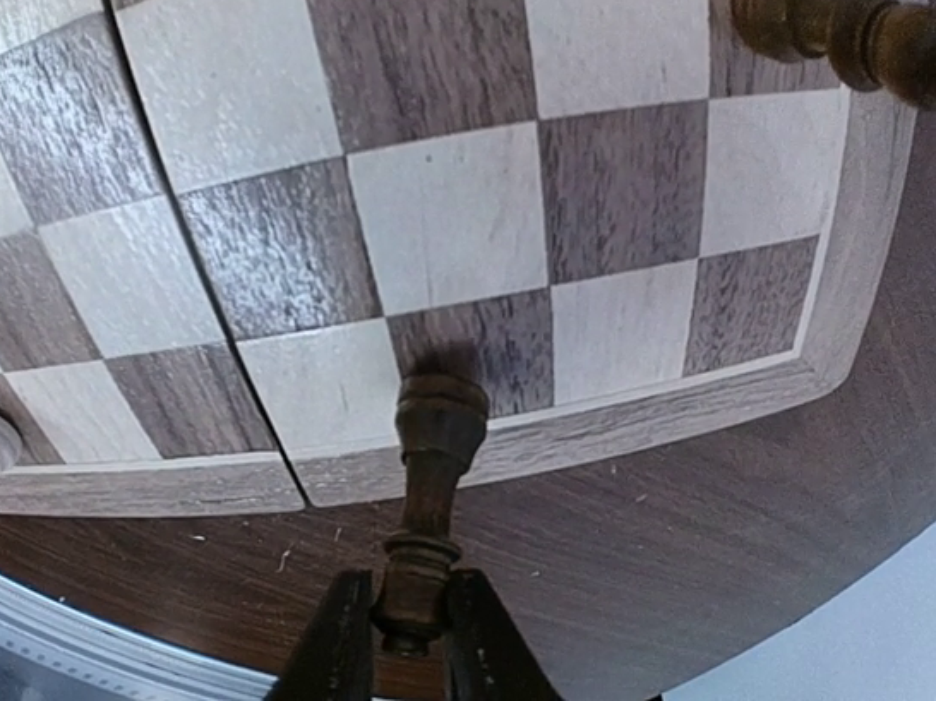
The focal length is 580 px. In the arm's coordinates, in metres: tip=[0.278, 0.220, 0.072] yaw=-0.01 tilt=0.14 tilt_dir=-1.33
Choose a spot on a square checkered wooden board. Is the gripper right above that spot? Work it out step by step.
Square checkered wooden board: at (455, 125)
Going straight down, the gripper lands at: (403, 451)
Offset right in the picture ≈ 0.008 m
Offset up in the picture ≈ 0.070 m
Picture right, in the arm's axes = (cos(yaw), sin(yaw)) = (cos(-0.01), sin(-0.01)) = (1.000, -0.010)
Picture up, in the arm's axes = (-sin(yaw), cos(yaw)) = (0.010, 1.000)
Move = offset right · picture right + offset up · picture up = 0.008 · (1.000, -0.010) + 0.070 · (0.010, 1.000) = (0.009, 0.070) m
Goal = tip + move = (0.278, 0.220) + (0.009, 0.070) = (0.287, 0.290) m
Length of the move = √(0.009² + 0.070²) = 0.071 m
Lined up (within 0.02 m)? 0.071 ≥ 0.02, so no
